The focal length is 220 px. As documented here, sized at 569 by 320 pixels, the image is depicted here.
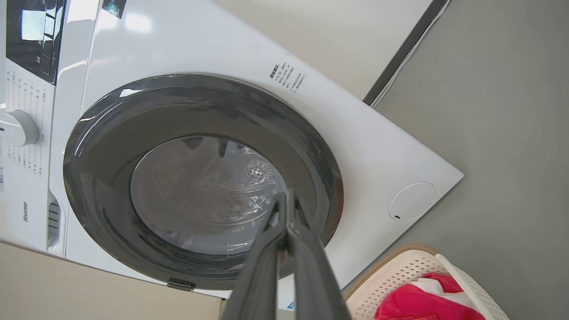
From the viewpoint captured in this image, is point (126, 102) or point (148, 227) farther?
point (148, 227)

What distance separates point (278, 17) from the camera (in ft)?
1.792

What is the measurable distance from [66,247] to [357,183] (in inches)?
24.24

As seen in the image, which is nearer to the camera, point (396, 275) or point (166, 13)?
point (166, 13)

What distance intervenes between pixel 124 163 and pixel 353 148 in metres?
0.374

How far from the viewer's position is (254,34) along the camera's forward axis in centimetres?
27.6

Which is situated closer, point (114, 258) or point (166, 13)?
point (166, 13)

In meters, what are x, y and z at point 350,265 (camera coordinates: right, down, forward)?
(0.157, 0.246, 0.517)

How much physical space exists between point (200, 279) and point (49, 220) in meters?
0.324

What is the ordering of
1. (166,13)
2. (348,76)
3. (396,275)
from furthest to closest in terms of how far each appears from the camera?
(348,76) → (396,275) → (166,13)

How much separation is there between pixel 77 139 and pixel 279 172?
0.965 feet

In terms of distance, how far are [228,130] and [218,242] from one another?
302mm

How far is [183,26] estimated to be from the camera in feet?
0.871

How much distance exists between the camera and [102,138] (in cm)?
29.7

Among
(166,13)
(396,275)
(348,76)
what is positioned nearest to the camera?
(166,13)

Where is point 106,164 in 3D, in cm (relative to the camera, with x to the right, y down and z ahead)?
(-27.3, 0.2, 32.4)

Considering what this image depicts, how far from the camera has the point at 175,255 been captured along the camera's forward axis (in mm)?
469

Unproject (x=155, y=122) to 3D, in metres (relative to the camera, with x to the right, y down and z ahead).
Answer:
(-0.182, -0.056, 0.300)

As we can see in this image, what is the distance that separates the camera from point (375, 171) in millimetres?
405

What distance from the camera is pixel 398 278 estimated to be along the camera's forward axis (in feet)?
1.282

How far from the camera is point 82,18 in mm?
258

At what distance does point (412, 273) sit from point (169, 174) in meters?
0.475

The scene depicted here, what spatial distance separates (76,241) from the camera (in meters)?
0.427
